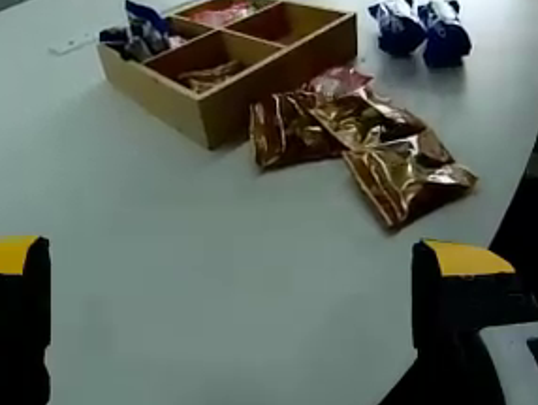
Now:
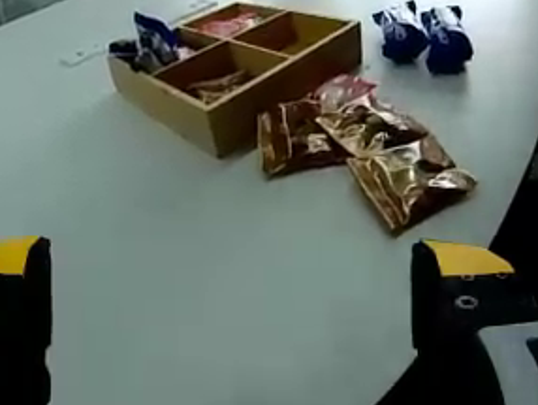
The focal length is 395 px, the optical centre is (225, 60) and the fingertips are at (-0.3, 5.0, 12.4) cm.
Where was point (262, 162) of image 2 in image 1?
[255, 155]
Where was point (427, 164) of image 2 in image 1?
[426, 159]
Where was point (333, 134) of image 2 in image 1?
[328, 127]
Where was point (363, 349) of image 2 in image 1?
[362, 346]
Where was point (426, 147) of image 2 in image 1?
[424, 142]
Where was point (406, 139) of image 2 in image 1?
[404, 133]
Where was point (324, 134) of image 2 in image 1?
[319, 127]
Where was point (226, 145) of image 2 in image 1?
[217, 136]
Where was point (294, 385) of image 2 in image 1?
[289, 386]
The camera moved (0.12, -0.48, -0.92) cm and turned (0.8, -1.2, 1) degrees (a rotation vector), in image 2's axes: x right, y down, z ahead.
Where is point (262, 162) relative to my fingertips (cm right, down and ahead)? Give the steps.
Same point in image 1: (255, 155)
Lens distortion: small
Without the rotation = (255, 155) rotated by (-0.8, 1.2, -1) degrees = (265, 160)
Disparity in x = 265 - 262 = 3 px, too small to triangulate
Depth by eye ~ 28.0 cm
Right of the camera ~ 2.7 cm
Down from the camera ~ 7.4 cm
Offset = (right, down, depth) - fingertips = (2.7, 7.4, 28.0) - (-0.3, 5.0, 12.4) = (3.0, 2.4, 15.6) cm
Between the fingers? no
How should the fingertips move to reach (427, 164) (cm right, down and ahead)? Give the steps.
Same point in image 1: (426, 159)
Lens distortion: too large to triangulate
Depth by eye ~ 23.6 cm
Right of the camera ~ 13.7 cm
Down from the camera ~ 7.0 cm
Offset = (right, down, depth) - fingertips = (13.7, 7.0, 23.6) - (-0.3, 5.0, 12.4) = (14.0, 2.0, 11.2) cm
Between the fingers? no
